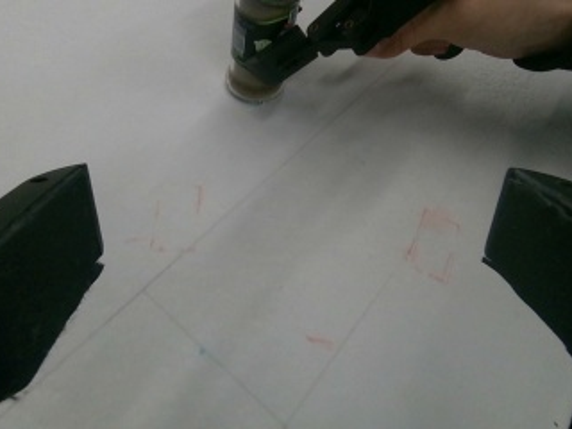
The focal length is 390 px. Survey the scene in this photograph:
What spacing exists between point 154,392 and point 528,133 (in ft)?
1.034

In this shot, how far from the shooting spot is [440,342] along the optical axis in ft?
0.675

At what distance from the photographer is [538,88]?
1.111 feet

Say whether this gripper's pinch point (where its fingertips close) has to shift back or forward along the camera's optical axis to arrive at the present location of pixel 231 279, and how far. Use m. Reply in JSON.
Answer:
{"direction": "forward", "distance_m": 0.094}

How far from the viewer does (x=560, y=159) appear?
29.7 centimetres

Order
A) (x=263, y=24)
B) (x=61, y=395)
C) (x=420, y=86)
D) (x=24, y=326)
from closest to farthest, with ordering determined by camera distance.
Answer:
1. (x=24, y=326)
2. (x=61, y=395)
3. (x=263, y=24)
4. (x=420, y=86)

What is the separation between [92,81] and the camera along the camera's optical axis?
0.835ft

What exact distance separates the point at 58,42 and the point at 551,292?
31.9cm

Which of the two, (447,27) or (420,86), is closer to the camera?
(447,27)

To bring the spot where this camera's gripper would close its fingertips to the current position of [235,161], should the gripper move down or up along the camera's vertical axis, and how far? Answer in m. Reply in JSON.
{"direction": "up", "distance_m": 0.028}

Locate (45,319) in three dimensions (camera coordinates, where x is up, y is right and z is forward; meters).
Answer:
(-0.019, -0.043, 0.067)

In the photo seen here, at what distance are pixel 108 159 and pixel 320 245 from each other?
0.442 ft

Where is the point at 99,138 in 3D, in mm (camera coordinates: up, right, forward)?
(46, -114, 232)

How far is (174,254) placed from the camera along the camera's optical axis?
0.666 feet

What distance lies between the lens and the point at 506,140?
0.298m

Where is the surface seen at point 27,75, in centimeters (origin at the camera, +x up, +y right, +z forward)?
(9.2, -17.1, 24.8)

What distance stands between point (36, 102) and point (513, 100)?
14.01 inches

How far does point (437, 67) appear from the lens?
32.9 centimetres

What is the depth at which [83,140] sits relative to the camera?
0.230m

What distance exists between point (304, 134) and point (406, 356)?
149 millimetres

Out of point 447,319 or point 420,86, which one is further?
point 420,86

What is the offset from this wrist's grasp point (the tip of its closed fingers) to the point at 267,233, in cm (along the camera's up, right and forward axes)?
(-1.5, -1.1, 11.2)

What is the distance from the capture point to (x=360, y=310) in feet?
0.677

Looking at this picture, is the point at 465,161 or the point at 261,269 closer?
the point at 261,269

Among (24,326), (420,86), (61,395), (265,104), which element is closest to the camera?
(24,326)

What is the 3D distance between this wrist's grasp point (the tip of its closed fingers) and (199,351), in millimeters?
109

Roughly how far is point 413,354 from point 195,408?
0.110 m
